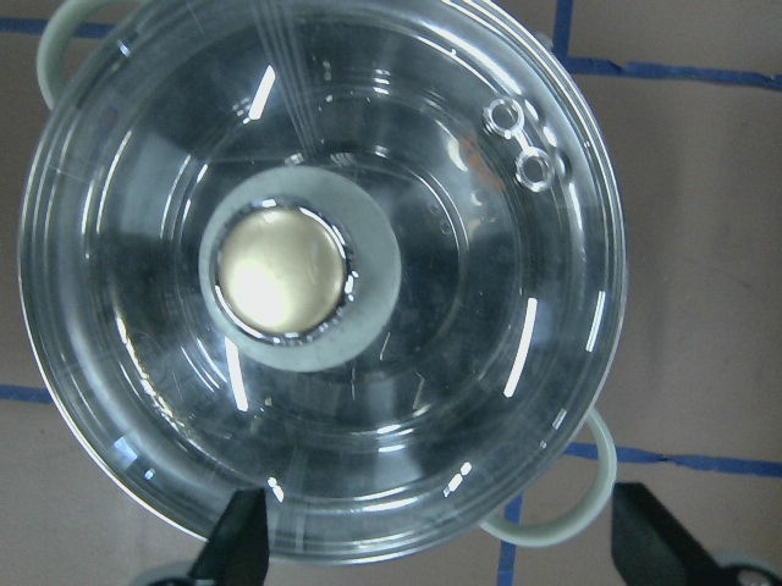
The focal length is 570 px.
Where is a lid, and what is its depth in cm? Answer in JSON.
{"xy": [321, 256], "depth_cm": 16.5}
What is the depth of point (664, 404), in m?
0.359
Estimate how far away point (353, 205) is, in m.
0.188
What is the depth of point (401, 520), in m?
0.234
